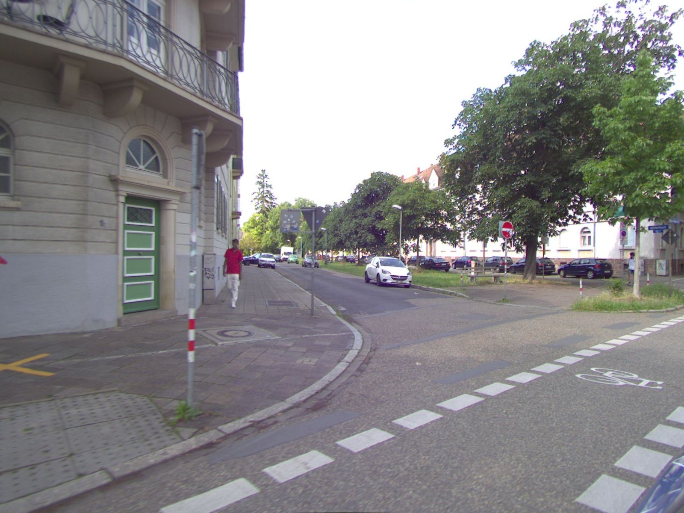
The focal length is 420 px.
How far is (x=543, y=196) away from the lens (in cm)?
2103

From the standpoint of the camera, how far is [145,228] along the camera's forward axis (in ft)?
29.6

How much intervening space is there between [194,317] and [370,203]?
32598 mm

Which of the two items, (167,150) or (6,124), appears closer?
(6,124)

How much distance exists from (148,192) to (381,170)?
1331 inches

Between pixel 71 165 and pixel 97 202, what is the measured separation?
0.73 m

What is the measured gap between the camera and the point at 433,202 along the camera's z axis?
30033mm

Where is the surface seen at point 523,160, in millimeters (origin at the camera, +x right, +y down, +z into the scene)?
(9090, -4596, 21047)

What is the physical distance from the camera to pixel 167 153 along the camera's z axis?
928 cm

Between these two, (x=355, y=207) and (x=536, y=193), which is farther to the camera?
(x=355, y=207)

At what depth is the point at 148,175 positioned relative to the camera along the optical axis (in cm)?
878

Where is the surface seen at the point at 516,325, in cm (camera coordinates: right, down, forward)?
(385, 145, 934)

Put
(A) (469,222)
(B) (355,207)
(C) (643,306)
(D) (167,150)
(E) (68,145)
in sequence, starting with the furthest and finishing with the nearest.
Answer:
(B) (355,207) → (A) (469,222) → (C) (643,306) → (D) (167,150) → (E) (68,145)

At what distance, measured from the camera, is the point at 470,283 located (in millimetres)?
20207

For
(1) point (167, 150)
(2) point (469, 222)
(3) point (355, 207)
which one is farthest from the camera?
(3) point (355, 207)

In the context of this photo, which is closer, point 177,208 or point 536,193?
point 177,208

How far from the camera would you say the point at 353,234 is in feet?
127

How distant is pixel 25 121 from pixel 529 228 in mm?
19588

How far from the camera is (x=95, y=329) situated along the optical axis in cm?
744

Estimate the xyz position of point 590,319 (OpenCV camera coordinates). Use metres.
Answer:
(5.96, 1.46, 10.15)

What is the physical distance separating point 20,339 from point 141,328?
1.79m

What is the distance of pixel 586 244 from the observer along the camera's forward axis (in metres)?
34.7

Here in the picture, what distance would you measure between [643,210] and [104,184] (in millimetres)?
14961
